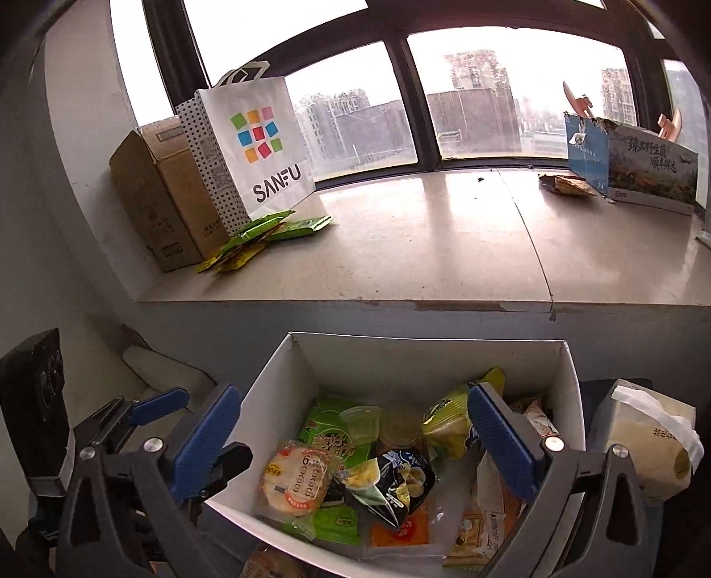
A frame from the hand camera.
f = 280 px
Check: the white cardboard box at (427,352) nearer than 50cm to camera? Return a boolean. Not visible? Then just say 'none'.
True.

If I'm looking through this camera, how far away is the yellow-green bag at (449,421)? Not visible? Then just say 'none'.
Depth: 20.0cm.

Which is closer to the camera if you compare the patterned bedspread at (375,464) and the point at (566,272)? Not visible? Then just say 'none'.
none

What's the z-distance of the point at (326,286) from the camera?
Approximately 34.1cm.

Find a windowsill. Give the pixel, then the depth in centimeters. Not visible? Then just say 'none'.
(423,240), 37.4cm

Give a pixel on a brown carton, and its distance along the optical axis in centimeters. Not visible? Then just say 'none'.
(159,200), 51.2cm

